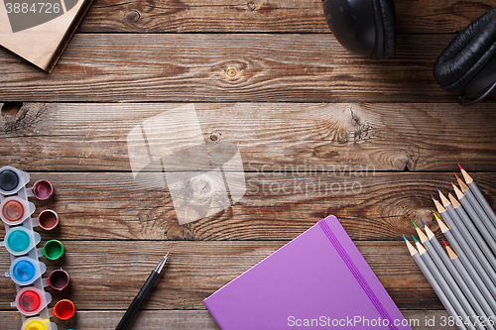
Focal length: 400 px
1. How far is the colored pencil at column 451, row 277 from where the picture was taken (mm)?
358
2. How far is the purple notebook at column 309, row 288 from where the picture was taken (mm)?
357
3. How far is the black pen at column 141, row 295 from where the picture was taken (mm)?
354
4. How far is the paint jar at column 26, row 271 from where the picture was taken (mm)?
353
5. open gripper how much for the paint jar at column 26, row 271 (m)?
0.025
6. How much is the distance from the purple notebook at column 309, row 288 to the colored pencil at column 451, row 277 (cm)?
13.0
